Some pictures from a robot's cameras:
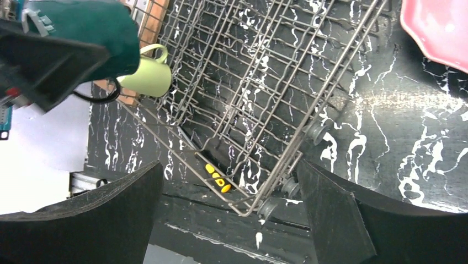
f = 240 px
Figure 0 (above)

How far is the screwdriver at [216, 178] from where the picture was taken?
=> about 42.8 cm
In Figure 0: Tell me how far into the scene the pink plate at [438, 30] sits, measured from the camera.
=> about 26.1 cm
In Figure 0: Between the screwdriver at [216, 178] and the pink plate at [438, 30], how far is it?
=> about 36.4 cm
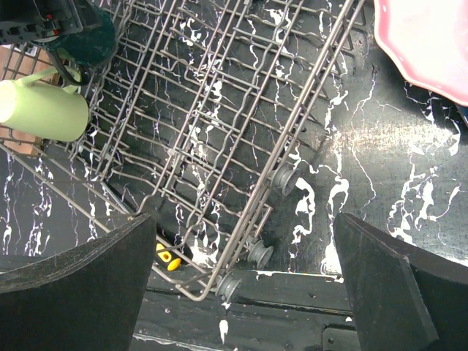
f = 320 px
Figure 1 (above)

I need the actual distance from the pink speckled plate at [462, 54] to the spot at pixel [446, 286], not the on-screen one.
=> about 29.3 cm
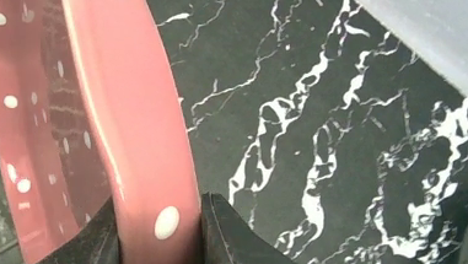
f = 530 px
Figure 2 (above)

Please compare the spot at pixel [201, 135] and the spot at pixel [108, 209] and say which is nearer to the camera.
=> the spot at pixel [108, 209]
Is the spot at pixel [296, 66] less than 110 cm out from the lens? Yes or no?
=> yes
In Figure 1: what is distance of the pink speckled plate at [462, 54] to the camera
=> about 27.2 cm
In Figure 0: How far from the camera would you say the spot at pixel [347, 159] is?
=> about 34.8 cm
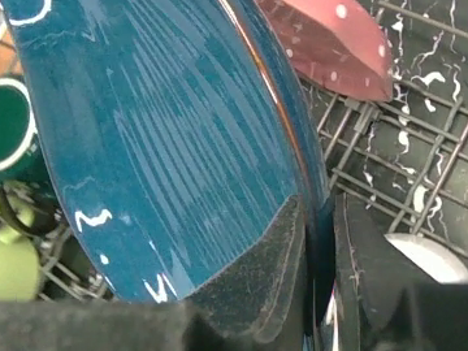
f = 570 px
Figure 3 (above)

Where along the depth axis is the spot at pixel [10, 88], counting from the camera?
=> about 43.6 cm
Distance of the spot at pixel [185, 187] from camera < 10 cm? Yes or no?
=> no
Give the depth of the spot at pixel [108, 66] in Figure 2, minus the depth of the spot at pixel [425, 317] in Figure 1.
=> 3.7 cm
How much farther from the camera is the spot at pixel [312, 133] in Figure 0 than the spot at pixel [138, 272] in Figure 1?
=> 16.5 cm
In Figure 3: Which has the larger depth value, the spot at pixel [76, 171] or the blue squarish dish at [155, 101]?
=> the spot at pixel [76, 171]
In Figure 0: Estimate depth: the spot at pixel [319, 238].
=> about 11.5 cm
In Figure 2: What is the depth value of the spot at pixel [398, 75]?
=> about 46.3 cm
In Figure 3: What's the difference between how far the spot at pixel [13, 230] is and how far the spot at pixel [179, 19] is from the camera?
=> about 33.4 cm
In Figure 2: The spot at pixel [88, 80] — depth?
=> about 10.5 cm
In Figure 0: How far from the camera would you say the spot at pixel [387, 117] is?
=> about 32.3 cm
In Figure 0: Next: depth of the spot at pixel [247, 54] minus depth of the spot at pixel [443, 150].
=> about 15.7 cm
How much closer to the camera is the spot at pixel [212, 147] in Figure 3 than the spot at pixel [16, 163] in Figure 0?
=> 49.1 cm
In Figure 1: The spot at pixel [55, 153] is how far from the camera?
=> about 55.7 cm
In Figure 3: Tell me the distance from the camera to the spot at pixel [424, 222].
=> about 37.7 cm
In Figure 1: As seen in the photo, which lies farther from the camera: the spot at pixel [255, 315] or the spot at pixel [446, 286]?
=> the spot at pixel [255, 315]
